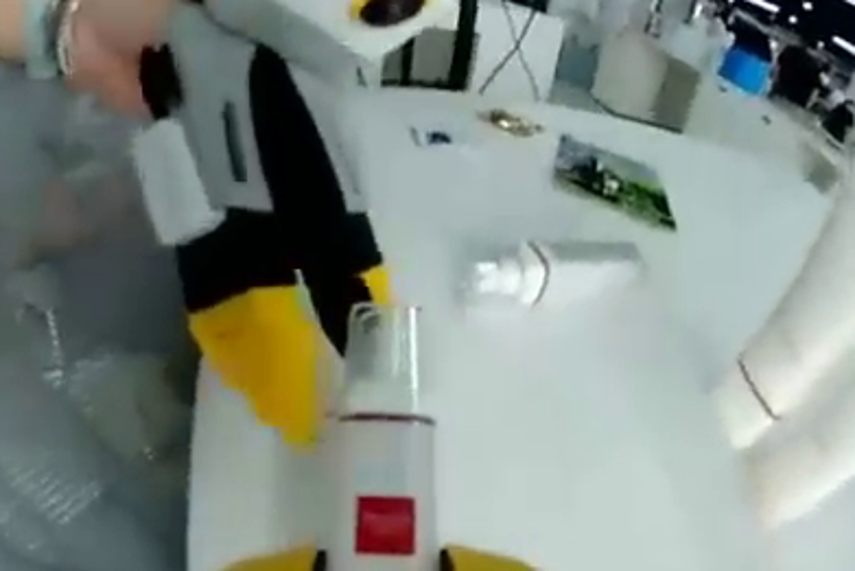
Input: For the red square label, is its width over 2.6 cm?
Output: Nope.
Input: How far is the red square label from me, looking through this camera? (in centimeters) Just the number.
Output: 10.8
